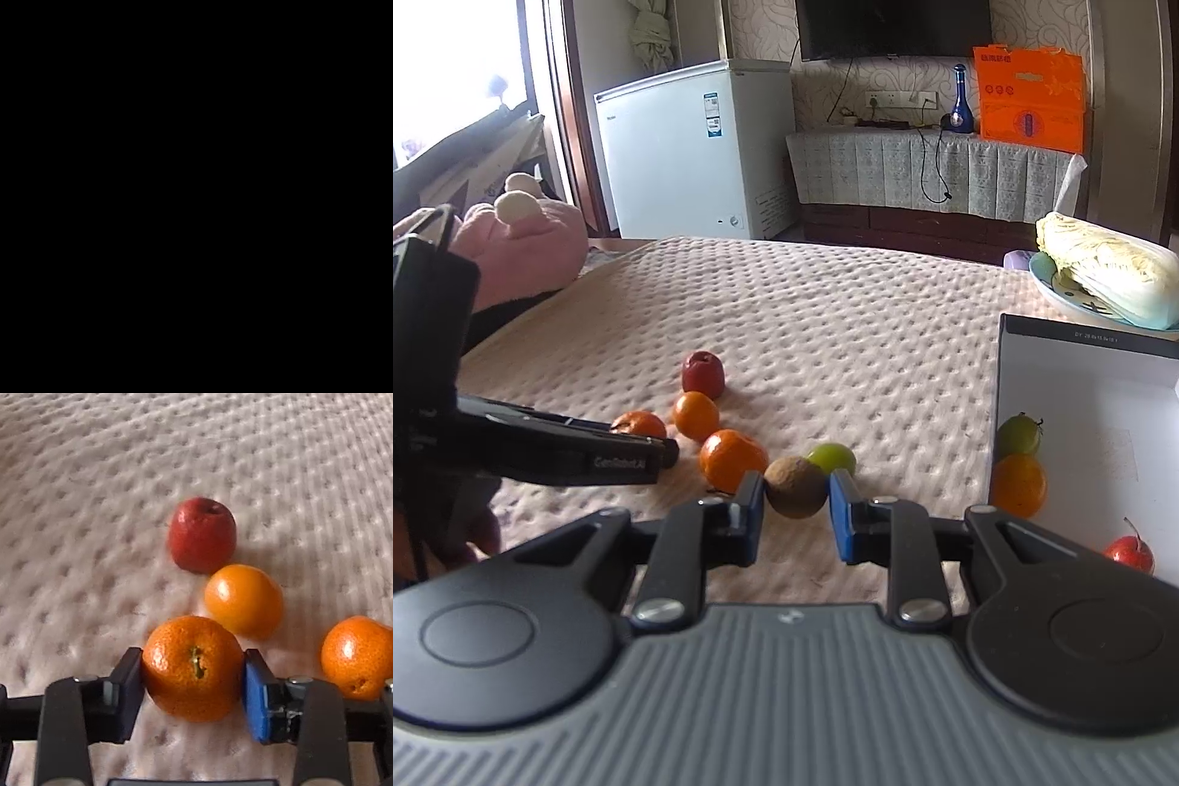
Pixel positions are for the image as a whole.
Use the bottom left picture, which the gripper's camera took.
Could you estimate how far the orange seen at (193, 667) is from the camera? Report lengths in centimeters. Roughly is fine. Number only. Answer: 13
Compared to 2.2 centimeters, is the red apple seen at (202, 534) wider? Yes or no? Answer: Yes.
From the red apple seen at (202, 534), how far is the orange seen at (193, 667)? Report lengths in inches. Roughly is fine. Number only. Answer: 3
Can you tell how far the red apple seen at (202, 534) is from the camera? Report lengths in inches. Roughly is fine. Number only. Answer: 8
